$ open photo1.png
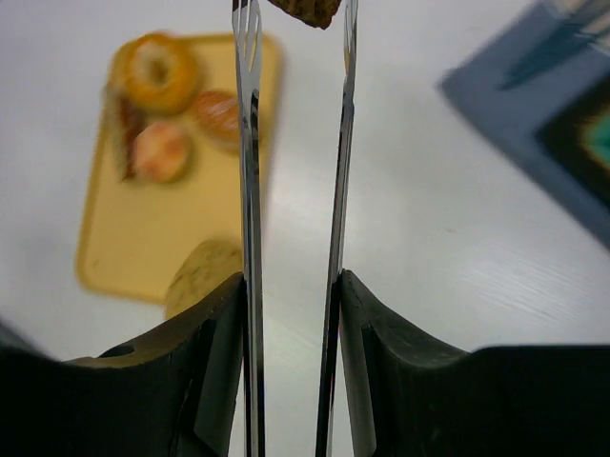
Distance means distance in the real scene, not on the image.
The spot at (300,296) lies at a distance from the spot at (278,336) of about 0.044 metres.
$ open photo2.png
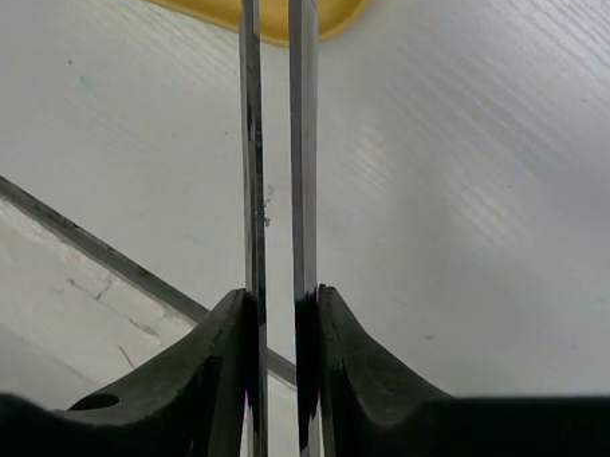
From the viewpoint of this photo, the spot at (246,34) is 0.217 metres away.
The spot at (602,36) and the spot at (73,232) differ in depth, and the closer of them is the spot at (602,36).
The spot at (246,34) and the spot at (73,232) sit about 0.145 metres from each other.
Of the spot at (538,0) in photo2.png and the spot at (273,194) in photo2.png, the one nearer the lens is the spot at (538,0) in photo2.png.
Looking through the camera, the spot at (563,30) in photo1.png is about 0.324 metres away.
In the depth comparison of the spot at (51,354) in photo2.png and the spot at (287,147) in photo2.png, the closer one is the spot at (287,147) in photo2.png.
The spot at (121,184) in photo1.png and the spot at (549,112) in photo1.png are 0.440 metres apart.
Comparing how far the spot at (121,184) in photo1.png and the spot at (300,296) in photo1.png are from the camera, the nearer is the spot at (300,296) in photo1.png.
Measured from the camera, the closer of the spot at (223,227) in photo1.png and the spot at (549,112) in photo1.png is the spot at (549,112) in photo1.png.
